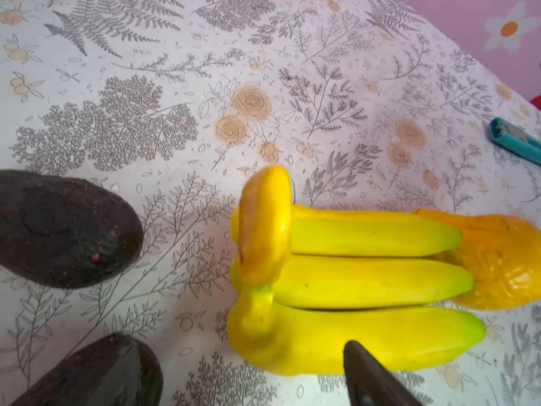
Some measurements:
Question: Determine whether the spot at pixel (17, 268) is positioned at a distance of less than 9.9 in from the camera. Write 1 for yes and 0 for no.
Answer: 1

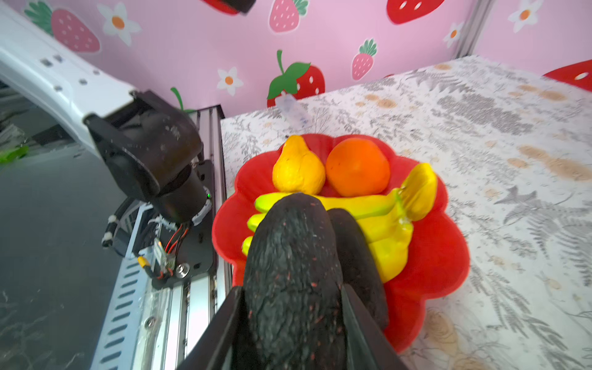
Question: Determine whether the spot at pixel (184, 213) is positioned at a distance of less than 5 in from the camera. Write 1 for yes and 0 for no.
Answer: 0

